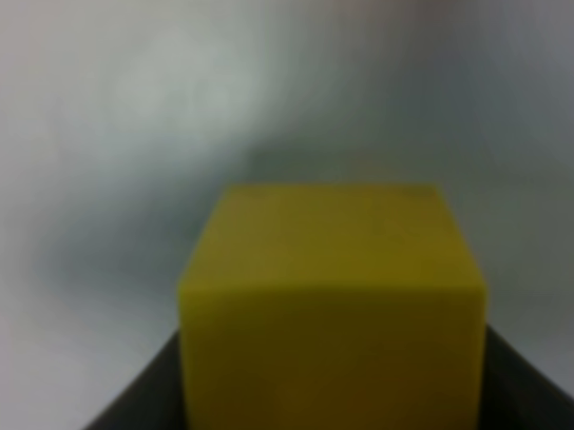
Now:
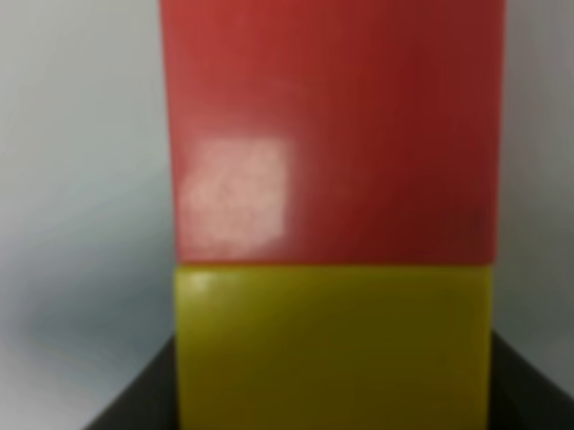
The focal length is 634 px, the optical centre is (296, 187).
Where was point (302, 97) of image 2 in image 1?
out of view
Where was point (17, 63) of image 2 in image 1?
out of view
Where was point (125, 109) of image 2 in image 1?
out of view
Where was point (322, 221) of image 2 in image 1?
out of view
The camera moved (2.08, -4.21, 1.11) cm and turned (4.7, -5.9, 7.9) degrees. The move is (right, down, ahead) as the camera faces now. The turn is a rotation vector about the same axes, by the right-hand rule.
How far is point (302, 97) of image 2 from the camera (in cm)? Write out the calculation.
In image 1: out of view, so can't triangulate
Depth ≈ 8.8 cm
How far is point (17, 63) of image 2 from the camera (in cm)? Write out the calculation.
In image 1: out of view, so can't triangulate
Depth ≈ 12.1 cm
